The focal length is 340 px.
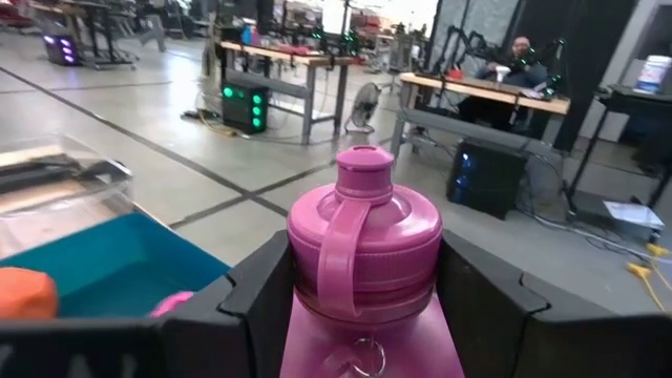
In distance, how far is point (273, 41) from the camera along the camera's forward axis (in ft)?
11.359

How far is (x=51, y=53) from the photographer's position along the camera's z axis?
15.986 feet

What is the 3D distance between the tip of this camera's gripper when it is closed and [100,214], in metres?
0.423

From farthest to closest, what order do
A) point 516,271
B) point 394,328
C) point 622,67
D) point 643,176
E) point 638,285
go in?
point 643,176 → point 622,67 → point 638,285 → point 394,328 → point 516,271

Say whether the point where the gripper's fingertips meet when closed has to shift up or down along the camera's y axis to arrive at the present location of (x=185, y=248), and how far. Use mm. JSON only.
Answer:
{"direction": "down", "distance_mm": 54}

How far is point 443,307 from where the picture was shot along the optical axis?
0.095 metres

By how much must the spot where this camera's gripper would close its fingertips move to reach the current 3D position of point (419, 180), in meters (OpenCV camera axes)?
(0.720, -0.069, 2.824)

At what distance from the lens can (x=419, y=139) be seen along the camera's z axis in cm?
311.1

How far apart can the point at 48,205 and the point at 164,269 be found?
14.1 centimetres

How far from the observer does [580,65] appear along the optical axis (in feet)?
9.200

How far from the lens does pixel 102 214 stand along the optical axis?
16.28 inches

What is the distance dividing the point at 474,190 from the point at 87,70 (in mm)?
5541

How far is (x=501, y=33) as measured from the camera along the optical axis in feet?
11.371

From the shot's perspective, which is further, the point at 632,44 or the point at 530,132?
the point at 632,44

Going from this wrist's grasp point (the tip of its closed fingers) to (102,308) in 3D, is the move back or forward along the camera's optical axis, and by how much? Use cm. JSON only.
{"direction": "forward", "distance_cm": 26.3}

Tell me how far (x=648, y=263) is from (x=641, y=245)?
0.251 metres

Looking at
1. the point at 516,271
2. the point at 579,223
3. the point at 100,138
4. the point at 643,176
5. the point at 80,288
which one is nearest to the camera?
the point at 516,271

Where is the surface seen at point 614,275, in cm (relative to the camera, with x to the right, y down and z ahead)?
(166.3, 53.2, 200.7)

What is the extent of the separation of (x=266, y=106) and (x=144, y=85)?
2.283 meters

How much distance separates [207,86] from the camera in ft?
13.129

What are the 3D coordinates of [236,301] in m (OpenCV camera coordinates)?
(-0.018, 0.021, 0.063)

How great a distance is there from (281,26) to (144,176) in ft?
7.212

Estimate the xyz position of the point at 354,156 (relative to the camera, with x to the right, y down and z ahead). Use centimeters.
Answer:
(0.6, -0.8, 9.6)

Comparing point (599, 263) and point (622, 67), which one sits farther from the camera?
point (622, 67)

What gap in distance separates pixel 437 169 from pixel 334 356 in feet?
10.705

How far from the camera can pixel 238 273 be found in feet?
0.245

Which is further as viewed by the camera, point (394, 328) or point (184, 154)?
point (184, 154)
